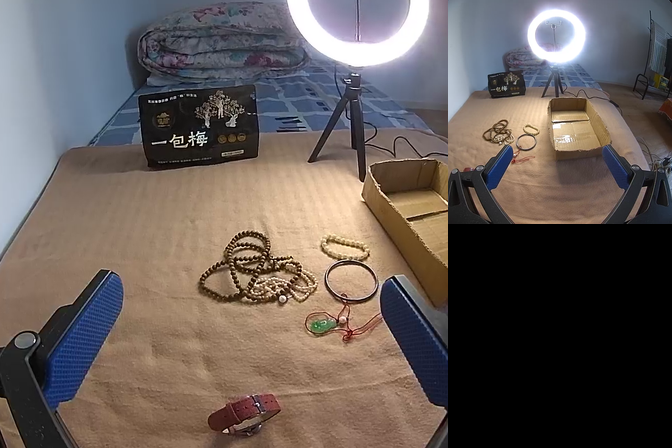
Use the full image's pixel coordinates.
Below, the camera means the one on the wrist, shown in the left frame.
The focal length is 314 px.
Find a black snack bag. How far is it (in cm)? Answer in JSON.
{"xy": [198, 127], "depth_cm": 61.0}
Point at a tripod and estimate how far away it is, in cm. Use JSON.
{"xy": [356, 2], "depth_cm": 44.7}
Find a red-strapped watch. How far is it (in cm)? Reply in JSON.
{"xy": [243, 414], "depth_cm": 20.4}
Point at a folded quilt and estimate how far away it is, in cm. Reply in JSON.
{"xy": [216, 40], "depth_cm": 117.1}
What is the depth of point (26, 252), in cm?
41.6
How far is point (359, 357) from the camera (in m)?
0.29
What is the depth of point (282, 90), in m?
1.12
